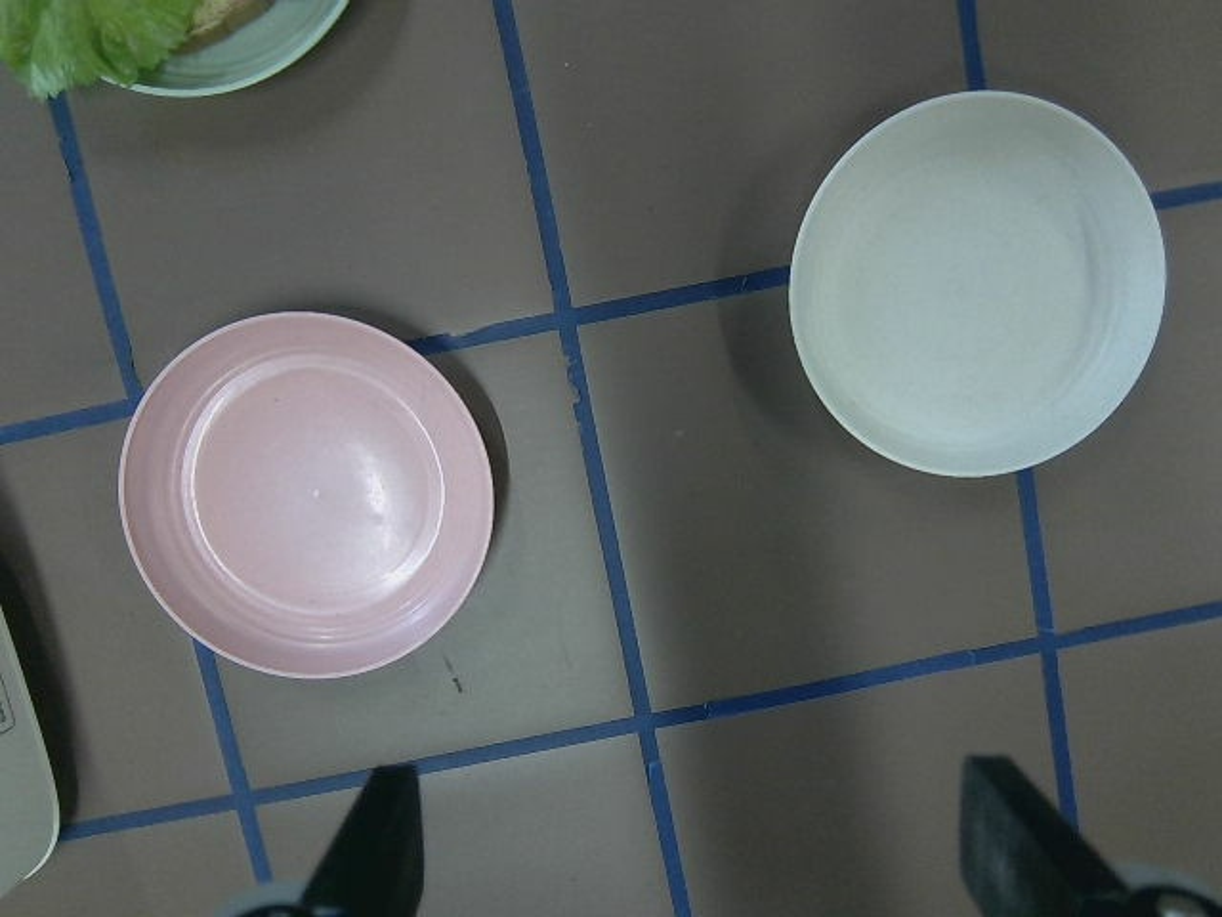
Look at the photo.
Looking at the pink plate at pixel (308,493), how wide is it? 0.204 meters
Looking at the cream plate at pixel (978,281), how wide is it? 0.201 meters
